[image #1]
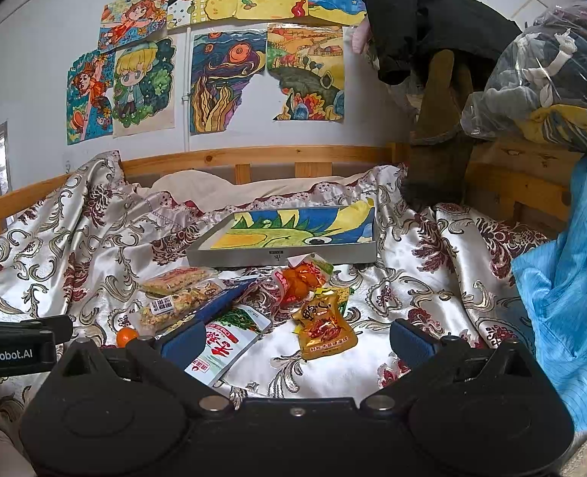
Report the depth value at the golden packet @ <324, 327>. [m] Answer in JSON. {"answer_m": 0.316}
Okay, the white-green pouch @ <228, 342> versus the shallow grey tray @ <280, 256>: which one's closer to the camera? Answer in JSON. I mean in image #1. {"answer": "white-green pouch"}
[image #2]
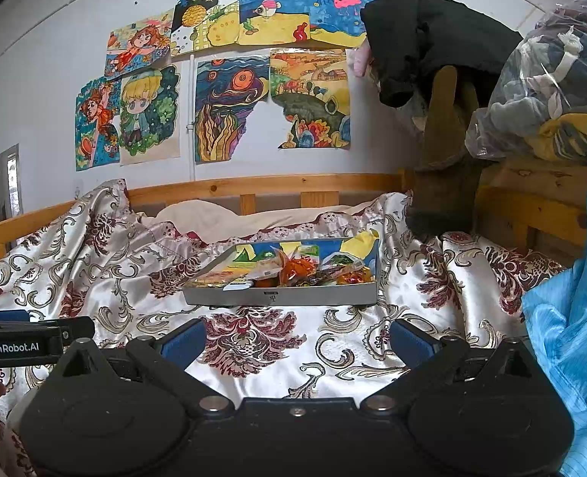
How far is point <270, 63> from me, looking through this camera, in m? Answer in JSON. {"answer_m": 0.833}
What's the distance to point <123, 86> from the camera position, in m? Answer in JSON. {"answer_m": 0.832}
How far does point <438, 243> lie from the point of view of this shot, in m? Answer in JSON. {"answer_m": 0.496}
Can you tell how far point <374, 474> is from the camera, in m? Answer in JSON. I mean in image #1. {"answer_m": 0.034}
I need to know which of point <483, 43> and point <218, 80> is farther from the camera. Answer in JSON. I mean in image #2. {"answer": "point <218, 80>"}
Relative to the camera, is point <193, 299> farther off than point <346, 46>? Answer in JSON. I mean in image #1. {"answer": false}
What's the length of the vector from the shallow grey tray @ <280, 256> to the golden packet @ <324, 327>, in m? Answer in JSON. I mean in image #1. {"answer_m": 0.185}
